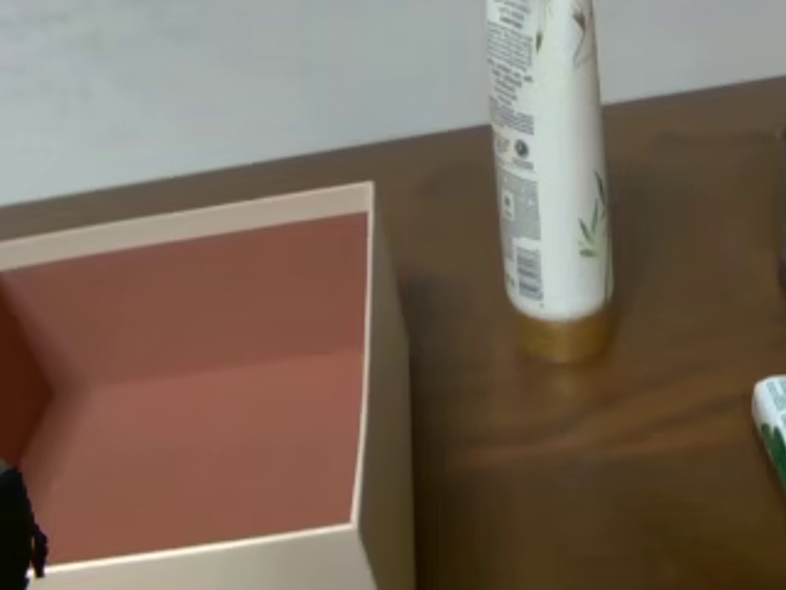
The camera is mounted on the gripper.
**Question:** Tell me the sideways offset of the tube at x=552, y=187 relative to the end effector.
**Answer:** right by 5.9 cm

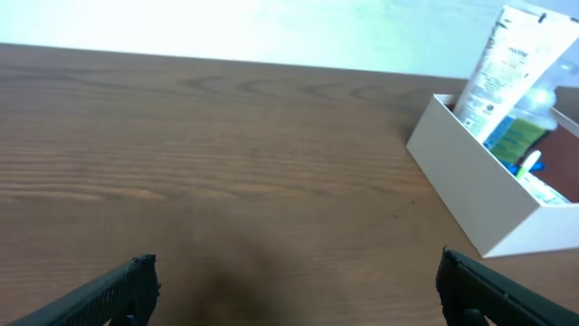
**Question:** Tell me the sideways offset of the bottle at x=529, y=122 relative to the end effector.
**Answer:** right by 29.7 cm

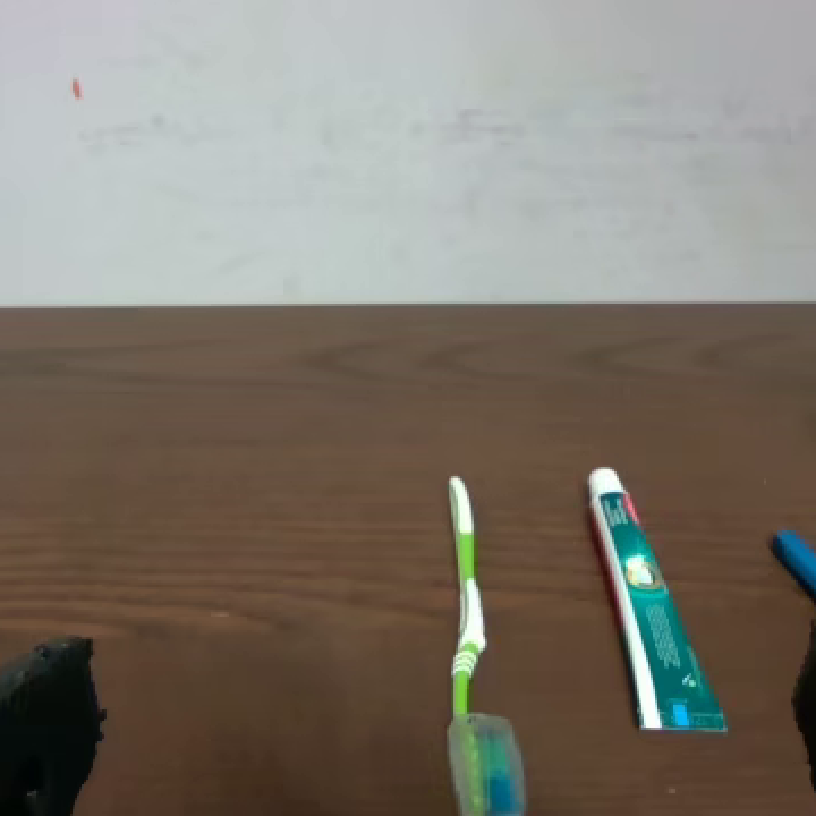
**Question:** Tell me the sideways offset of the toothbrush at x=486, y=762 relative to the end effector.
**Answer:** right by 1.9 cm

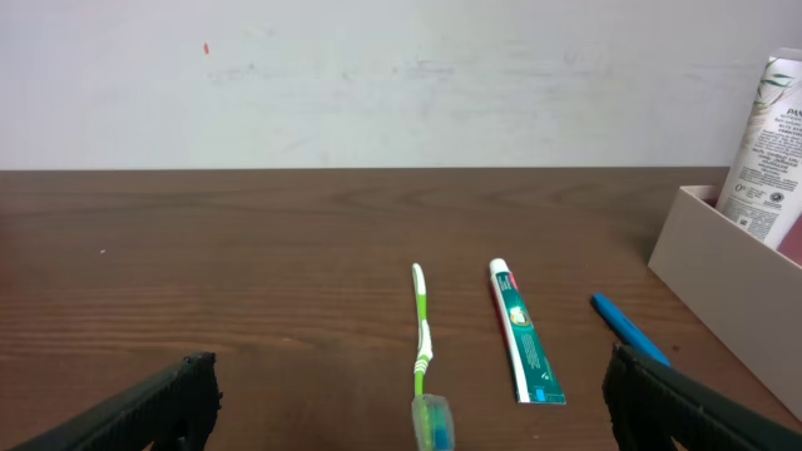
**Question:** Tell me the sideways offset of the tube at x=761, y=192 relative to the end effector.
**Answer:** right by 28.4 cm

